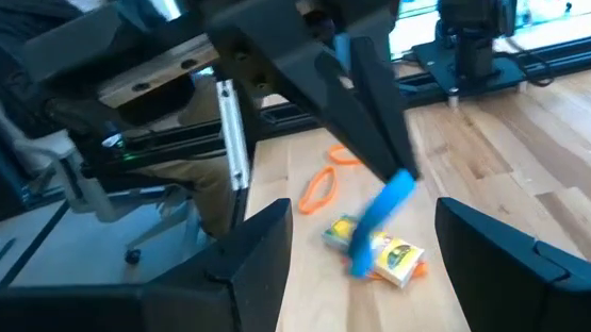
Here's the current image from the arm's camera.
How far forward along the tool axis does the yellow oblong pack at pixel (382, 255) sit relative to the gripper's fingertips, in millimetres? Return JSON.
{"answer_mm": 164}
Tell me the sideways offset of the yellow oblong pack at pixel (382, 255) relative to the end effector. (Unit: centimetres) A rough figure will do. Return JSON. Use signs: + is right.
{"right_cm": 3}
